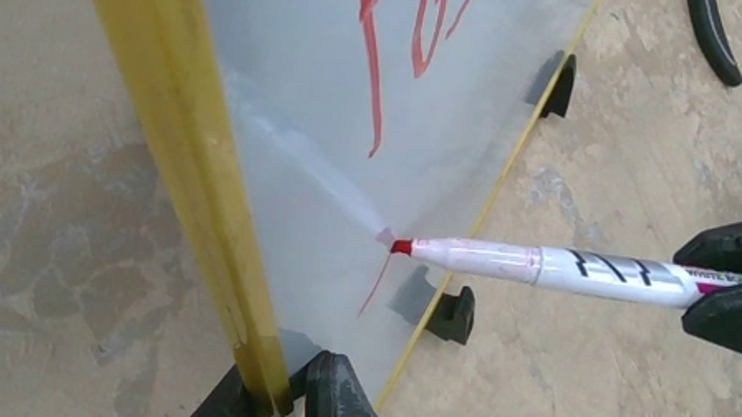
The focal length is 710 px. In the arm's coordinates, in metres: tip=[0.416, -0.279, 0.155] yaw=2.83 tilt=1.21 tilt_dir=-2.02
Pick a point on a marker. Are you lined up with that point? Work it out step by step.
Marker: at (552, 268)
Going straight down, the gripper lands at: (294, 367)
Gap right in the picture ~ 0.057 m
Gap up in the picture ~ 0.023 m
Picture right, in the arm's axes = (cos(yaw), sin(yaw)) = (cos(2.83), sin(2.83)) = (-0.952, 0.307)
Picture up, in the arm's axes = (-sin(yaw), cos(yaw)) = (-0.307, -0.952)
Move = gap right * picture right + gap up * picture up = 0.057 * (-0.952, 0.307) + 0.023 * (-0.307, -0.952) = (-0.061, -0.004) m
Target = tip + move = (0.416, -0.279) + (-0.061, -0.004) = (0.355, -0.283) m
Length of the move = sqrt((-0.061)**2 + (-0.004)**2) = 0.061 m
Lined up (within 0.02 m)? 0.061 >= 0.02, so no
